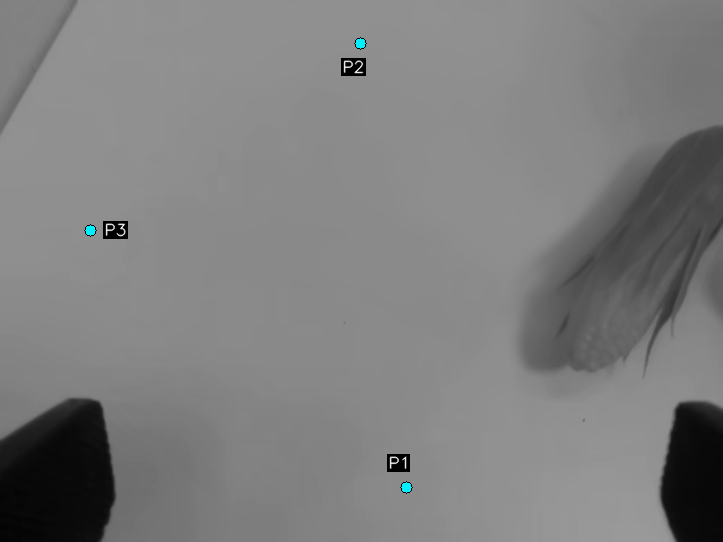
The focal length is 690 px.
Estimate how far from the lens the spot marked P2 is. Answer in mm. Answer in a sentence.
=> In camera coordinates, the spot marked P2 has a depth of 493 millimetres.
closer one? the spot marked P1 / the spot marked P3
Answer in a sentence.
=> In the comparison between the spot marked P1 and the spot marked P3, the closer to the camera is the spot marked P1.
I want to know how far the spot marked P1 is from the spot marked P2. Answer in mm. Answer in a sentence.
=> The distance from the spot marked P1 to the spot marked P2 is 308 millimetres.
